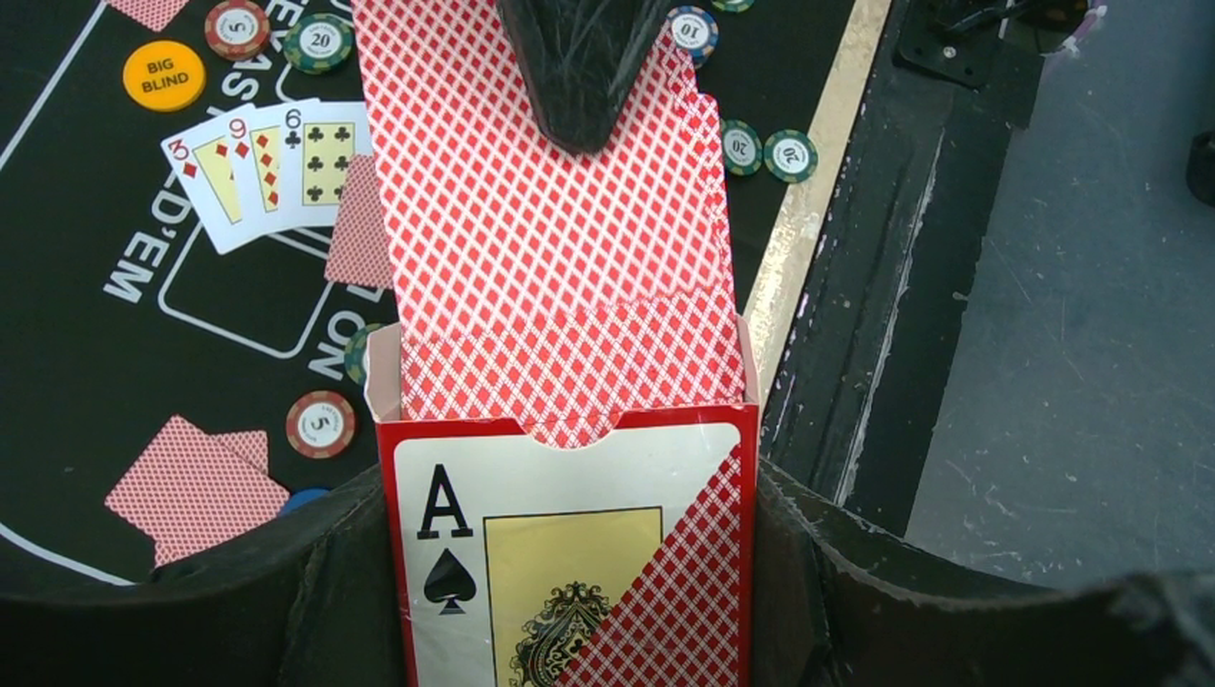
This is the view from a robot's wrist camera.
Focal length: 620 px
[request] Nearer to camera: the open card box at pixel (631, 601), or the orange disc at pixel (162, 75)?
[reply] The open card box.
